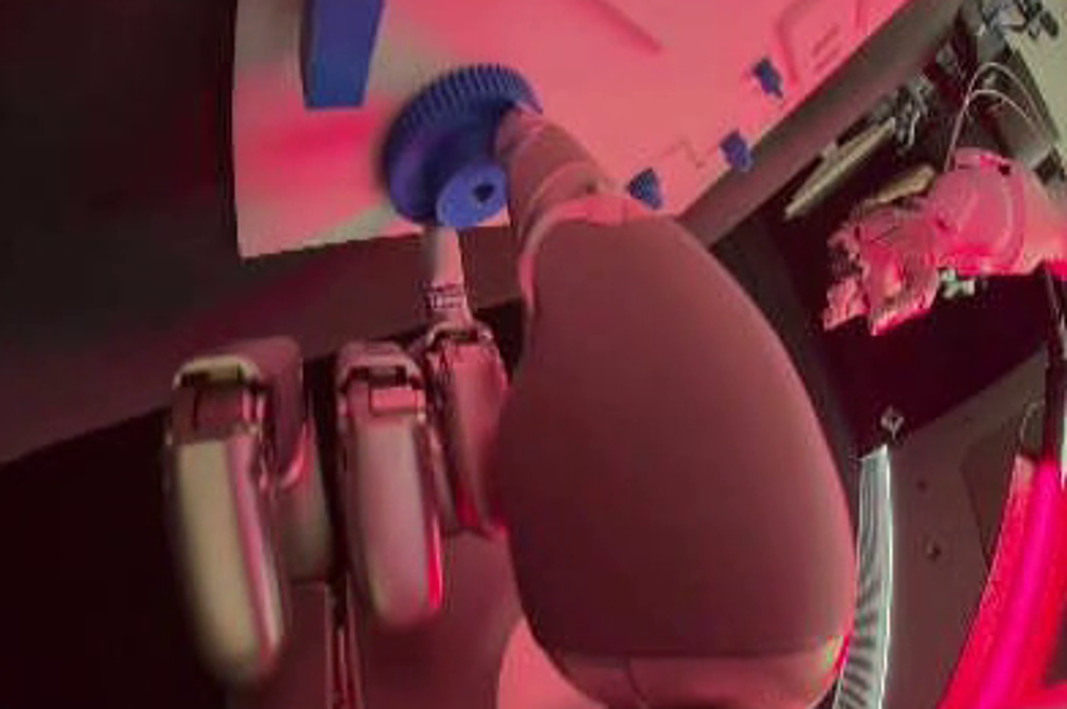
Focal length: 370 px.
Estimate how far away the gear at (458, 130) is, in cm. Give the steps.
True span: about 5.2 cm
Opposite edges: (424, 226), (482, 64)
Apparent span = sqrt((482 - 424)^2 + (226 - 64)^2) = 172 px
Depth = focal length * true span / apparent span = 370 * 5.2 / 172 = 11.2 cm
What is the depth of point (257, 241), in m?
0.112
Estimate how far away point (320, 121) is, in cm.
9.1
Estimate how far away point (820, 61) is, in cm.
19.7
